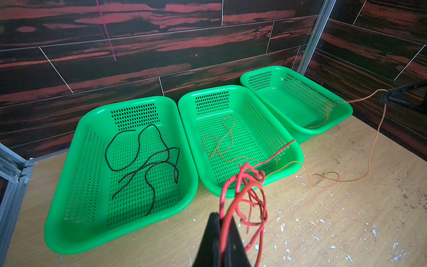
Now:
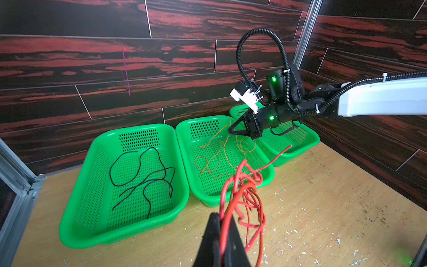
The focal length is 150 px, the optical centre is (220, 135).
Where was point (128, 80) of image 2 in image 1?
[110, 39]
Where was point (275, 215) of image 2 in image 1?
[297, 202]
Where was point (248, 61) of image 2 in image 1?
[265, 9]
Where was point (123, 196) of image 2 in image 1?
[123, 182]
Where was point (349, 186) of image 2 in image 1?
[384, 166]
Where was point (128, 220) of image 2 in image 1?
[128, 210]
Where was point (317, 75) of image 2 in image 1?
[354, 26]
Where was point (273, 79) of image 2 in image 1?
moved
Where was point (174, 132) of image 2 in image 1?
[176, 105]
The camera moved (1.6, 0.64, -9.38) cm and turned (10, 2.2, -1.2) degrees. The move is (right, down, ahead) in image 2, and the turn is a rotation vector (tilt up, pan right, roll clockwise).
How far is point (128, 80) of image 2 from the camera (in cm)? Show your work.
Match in image 1: (110, 39)
Lens distortion: small, but non-square pixels can throw off triangulation
Estimated depth ≈ 49.2 cm
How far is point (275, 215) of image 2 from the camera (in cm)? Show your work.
Match in image 1: (297, 202)
Lens distortion: small, but non-square pixels can throw off triangulation
Estimated depth ≈ 46.1 cm
